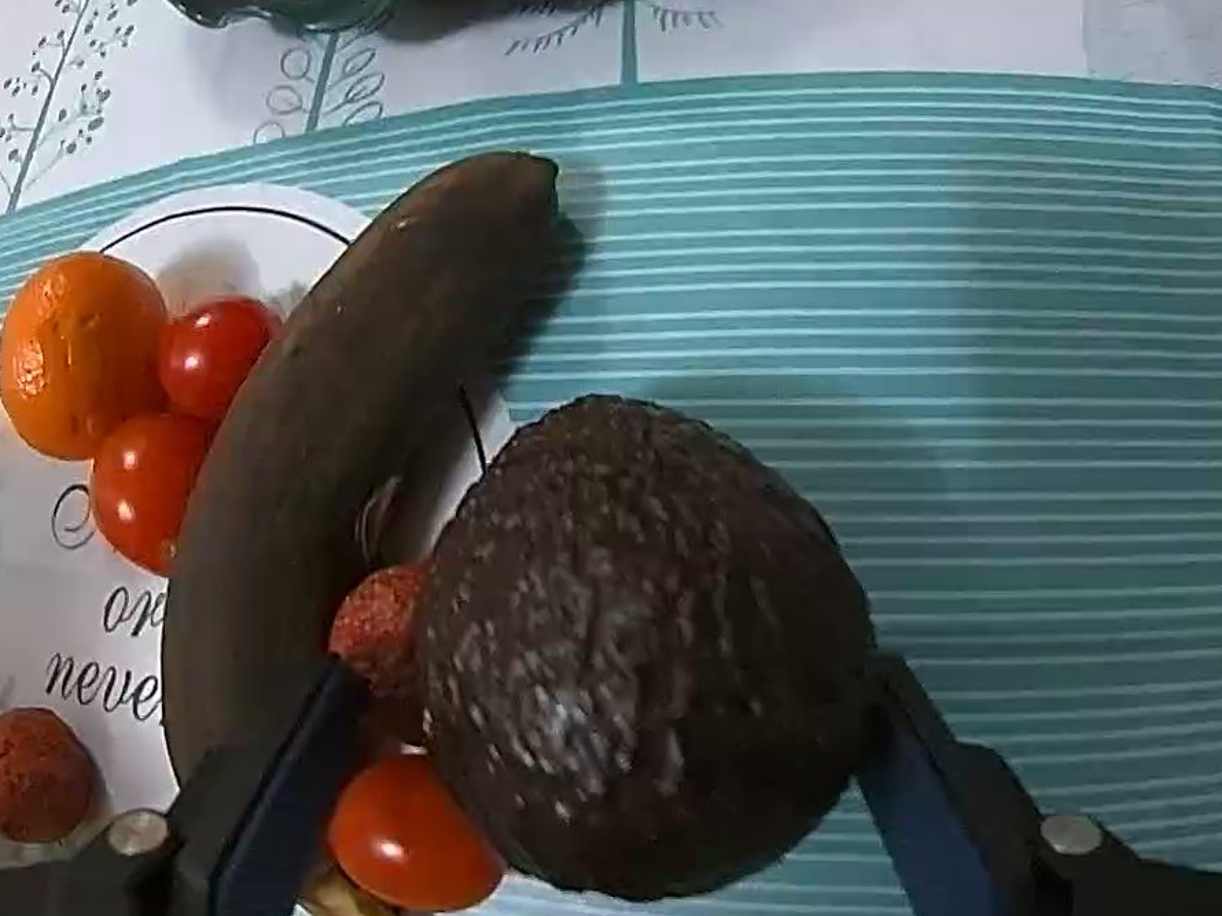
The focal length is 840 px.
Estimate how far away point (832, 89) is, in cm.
15.6
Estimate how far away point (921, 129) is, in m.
0.149
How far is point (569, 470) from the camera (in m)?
0.099
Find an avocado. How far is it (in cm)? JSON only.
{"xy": [640, 633], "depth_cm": 8.4}
